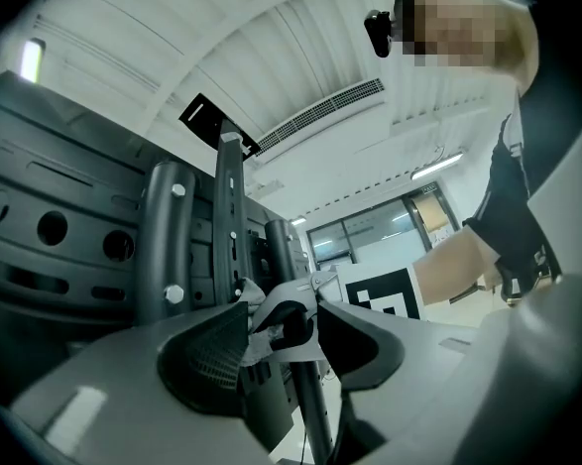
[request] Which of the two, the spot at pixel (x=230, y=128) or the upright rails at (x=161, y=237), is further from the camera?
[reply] The spot at pixel (x=230, y=128)
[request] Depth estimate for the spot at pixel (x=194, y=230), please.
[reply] 17.6 centimetres
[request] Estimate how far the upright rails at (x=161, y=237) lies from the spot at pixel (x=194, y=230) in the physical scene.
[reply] 8.3 centimetres
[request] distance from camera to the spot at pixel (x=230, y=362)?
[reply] 6.4 centimetres
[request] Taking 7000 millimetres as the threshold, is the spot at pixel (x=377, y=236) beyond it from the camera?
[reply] No
